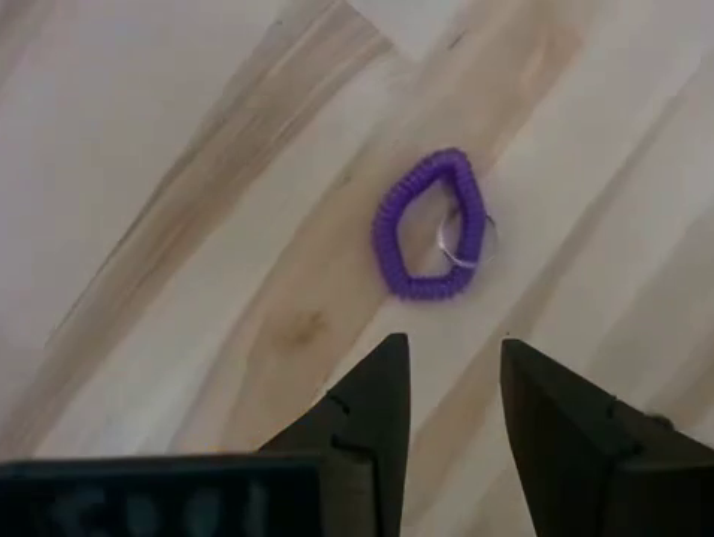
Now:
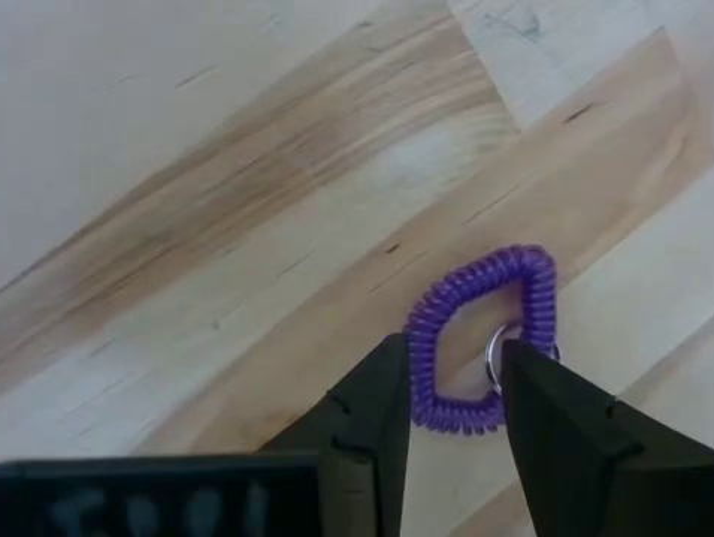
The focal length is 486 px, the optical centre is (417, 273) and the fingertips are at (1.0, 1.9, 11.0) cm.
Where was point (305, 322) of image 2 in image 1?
[301, 247]
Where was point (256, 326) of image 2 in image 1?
[268, 259]
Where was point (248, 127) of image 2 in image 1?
[221, 120]
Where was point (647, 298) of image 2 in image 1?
[554, 170]
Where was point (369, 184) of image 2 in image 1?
[317, 136]
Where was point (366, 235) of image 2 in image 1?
[325, 173]
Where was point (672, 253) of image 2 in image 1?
[565, 129]
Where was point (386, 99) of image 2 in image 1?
[309, 72]
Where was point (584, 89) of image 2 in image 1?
[457, 17]
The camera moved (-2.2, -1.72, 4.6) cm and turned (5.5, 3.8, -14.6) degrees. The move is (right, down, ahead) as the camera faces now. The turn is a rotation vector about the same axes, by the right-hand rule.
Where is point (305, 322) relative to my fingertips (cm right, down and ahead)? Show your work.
Match in image 1: (301, 247)
Lens distortion: small
With the camera's turn undone = (301, 247) rotated by (-5.5, -3.8, 14.6) degrees = (272, 260)
Shift in y = 260 - 322 = -62 px
Pixels from centre = 260 - 273 = -13 px
Depth = (focal length · move down - pixels from centre · move ahead) / shift = (486 · (-1.72) - (-13) · 4.6) / (-62) = (-835.92 - (-59.8)) / (-62) = -776.12 / (-62) = 12.5 cm
Right of the camera = (x - centre x) · depth / focal length = (305 - 417) · 12.5 / 486 = -2.9 cm
Down from the camera = (y - centre y) · depth / focal length = (322 - 273) · 12.5 / 486 = 1.3 cm
Offset = (right, down, depth) - fingertips = (-2.9, 1.3, 12.5) - (1.0, 1.9, 11.0) = (-3.9, -0.6, 1.5) cm
Between the fingers? no
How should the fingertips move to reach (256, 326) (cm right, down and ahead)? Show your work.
Match in image 1: (268, 259)
Lens distortion: small
With the camera's turn undone = (268, 259) rotated by (-5.5, -3.8, 14.6) degrees = (235, 263)
Shift in y = 263 - 326 = -63 px
Pixels from centre = 263 - 273 = -10 px
Depth = (focal length · move down - pixels from centre · move ahead) / shift = (486 · (-1.72) - (-10) · 4.6) / (-63) = (-835.92 - (-46)) / (-63) = -789.92 / (-63) = 12.5 cm
Right of the camera = (x - centre x) · depth / focal length = (256 - 417) · 12.5 / 486 = -4.1 cm
Down from the camera = (y - centre y) · depth / focal length = (326 - 273) · 12.5 / 486 = 1.4 cm
Offset = (right, down, depth) - fingertips = (-4.1, 1.4, 12.5) - (1.0, 1.9, 11.0) = (-5.1, -0.5, 1.5) cm
Between the fingers? no
